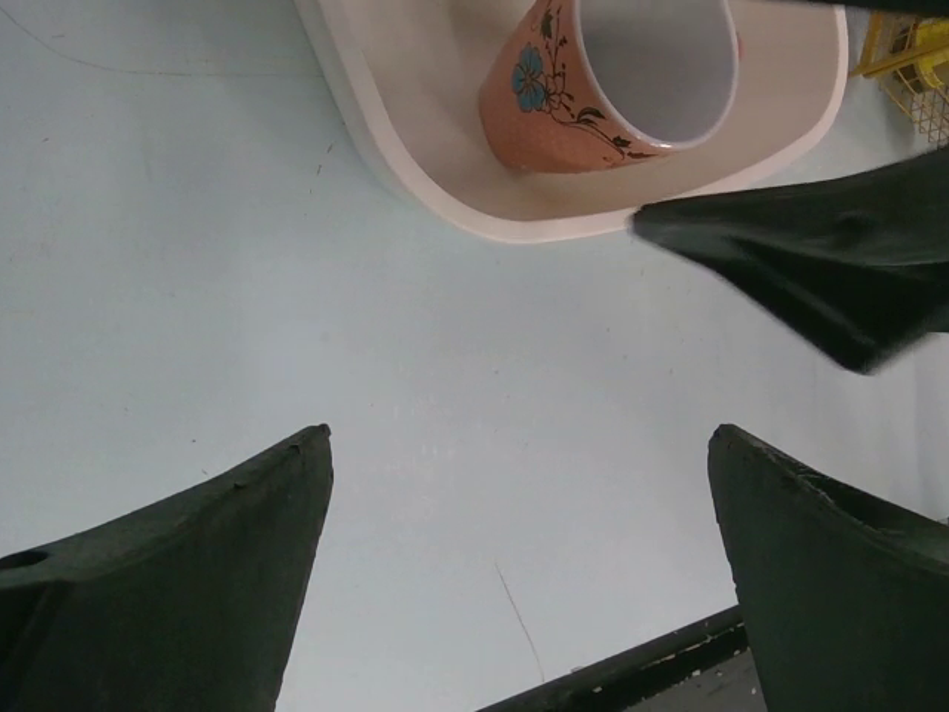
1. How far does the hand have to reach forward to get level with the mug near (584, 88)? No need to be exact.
0.14 m
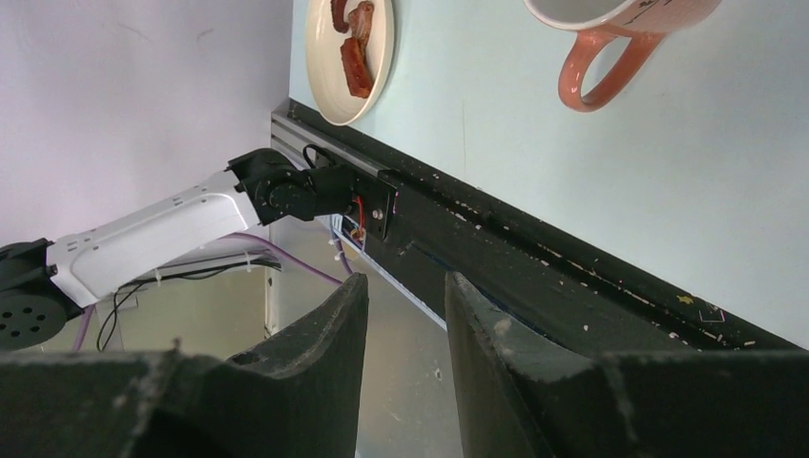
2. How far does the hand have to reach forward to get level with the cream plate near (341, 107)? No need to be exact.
0.39 m
